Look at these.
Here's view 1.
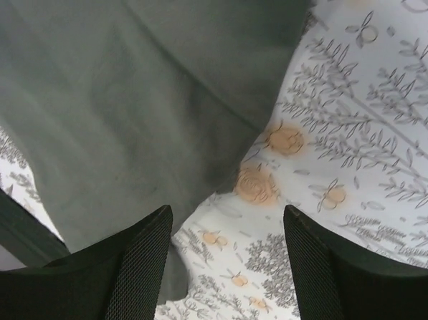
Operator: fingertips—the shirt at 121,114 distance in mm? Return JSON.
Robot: {"answer_mm": 89}
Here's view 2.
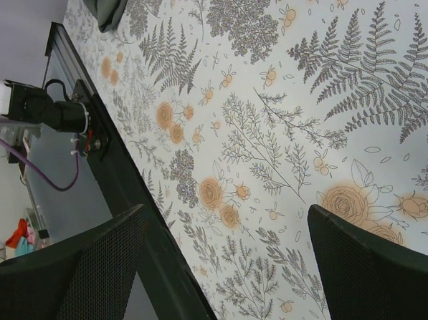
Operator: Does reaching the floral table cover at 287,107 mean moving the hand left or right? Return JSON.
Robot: {"answer": "right"}
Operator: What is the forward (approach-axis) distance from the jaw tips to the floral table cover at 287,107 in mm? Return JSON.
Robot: {"answer_mm": 157}
